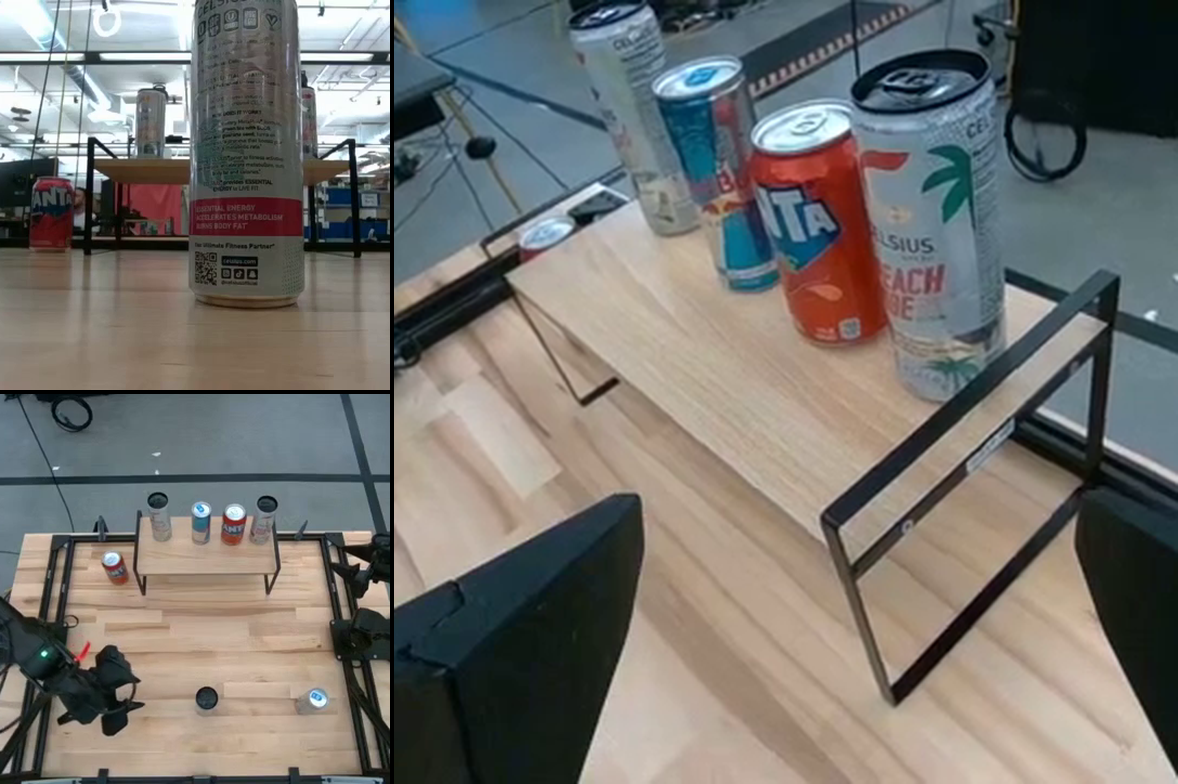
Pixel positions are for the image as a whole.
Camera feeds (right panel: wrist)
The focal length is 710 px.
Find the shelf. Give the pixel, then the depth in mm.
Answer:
(743, 373), 413 mm

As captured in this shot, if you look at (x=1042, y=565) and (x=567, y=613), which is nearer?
(x=567, y=613)

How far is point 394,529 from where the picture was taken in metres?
0.599

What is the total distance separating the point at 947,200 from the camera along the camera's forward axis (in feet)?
0.904

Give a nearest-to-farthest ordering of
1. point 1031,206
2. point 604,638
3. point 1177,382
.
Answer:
point 604,638 → point 1177,382 → point 1031,206

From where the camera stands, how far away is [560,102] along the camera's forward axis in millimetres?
3829

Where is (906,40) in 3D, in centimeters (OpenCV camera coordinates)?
(58.1, -168.5, 335.9)

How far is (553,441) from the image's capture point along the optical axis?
0.633 m

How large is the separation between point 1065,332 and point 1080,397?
0.631ft

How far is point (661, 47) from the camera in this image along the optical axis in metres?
0.465

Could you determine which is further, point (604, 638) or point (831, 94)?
point (831, 94)

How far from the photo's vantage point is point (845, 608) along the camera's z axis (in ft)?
1.484

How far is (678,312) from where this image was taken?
475 mm

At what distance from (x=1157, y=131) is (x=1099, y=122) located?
18.8 cm

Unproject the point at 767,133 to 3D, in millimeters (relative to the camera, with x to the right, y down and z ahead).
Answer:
(-9, -127, 347)

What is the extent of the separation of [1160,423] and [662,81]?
1442 millimetres

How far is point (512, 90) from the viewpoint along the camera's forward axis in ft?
13.695

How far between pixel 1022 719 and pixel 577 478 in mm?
387
